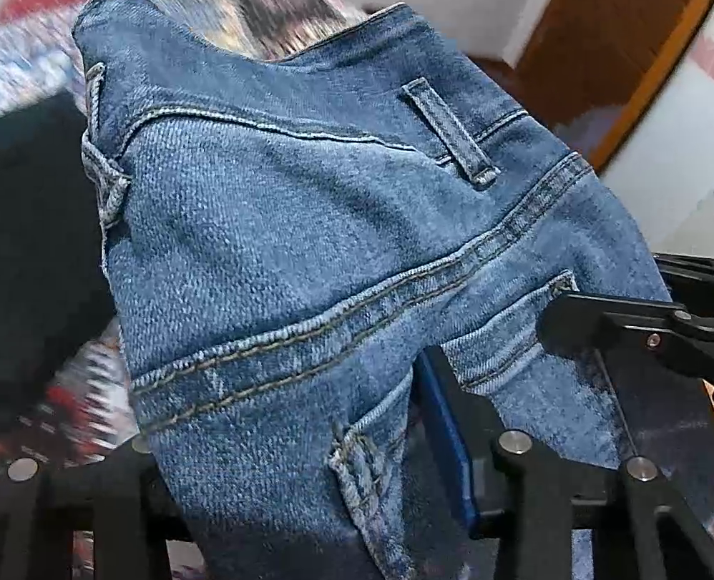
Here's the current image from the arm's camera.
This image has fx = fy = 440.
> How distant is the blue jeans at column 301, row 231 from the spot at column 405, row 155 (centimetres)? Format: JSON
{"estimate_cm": 5.7}
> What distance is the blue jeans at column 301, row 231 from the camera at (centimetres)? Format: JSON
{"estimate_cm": 10.7}
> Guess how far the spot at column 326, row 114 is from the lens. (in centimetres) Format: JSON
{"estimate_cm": 14.2}
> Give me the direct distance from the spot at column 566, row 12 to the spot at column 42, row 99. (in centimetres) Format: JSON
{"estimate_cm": 228.3}
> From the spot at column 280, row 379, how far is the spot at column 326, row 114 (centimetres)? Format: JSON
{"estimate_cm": 9.6}
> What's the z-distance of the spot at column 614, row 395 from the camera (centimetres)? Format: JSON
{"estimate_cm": 14.6}
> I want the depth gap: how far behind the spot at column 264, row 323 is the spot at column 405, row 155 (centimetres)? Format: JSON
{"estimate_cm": 5.7}
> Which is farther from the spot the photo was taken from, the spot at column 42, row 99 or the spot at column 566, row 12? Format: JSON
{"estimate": "spot at column 566, row 12"}
